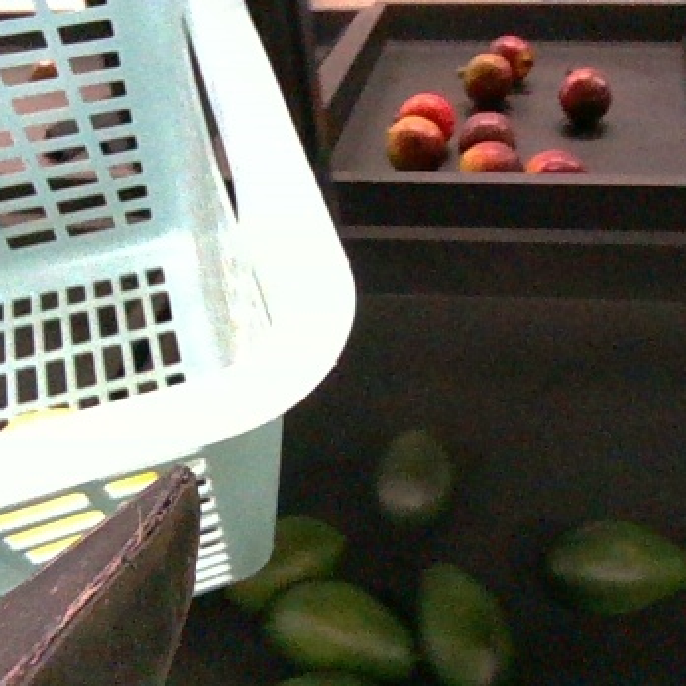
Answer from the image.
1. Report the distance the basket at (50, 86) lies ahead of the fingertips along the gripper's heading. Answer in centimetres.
Roughly 28.1 cm.
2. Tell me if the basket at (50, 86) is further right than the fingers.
no
